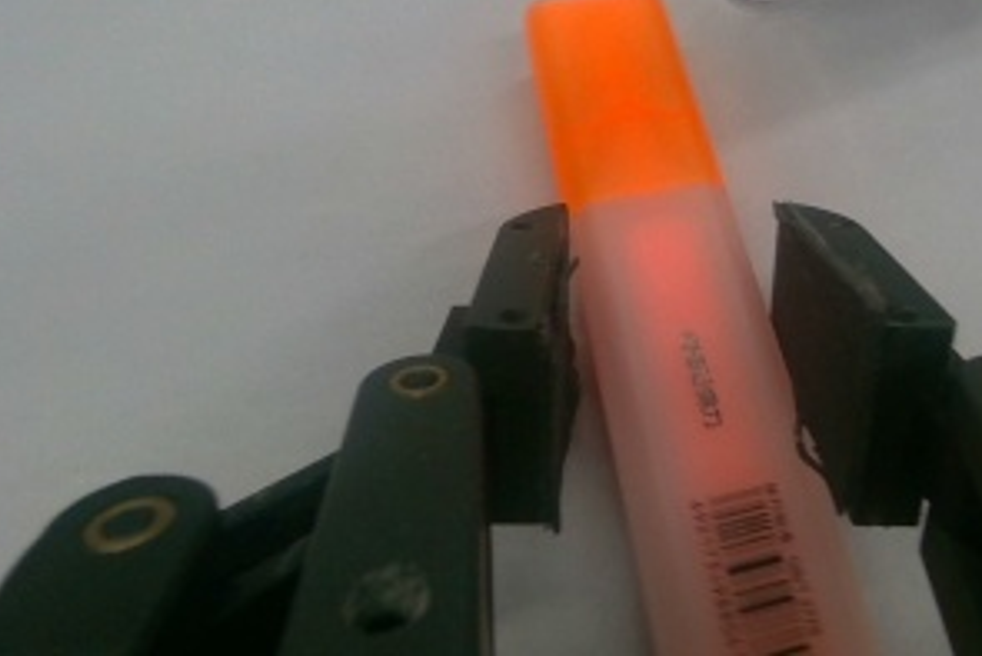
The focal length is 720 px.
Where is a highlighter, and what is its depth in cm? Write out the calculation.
Pixel: (677, 341)
Edge pixels: (588, 354), (763, 313)
Span in pixels = √((763 − 588)² + (354 − 313)²) = 180 px
Physical span ≈ 2.2 cm
Distance from the camera = focal length × physical span ÷ span in pixels = 720 × 2.2 ÷ 180 = 8.8 cm
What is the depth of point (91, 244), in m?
0.116
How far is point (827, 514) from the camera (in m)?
0.078
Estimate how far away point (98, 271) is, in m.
0.114
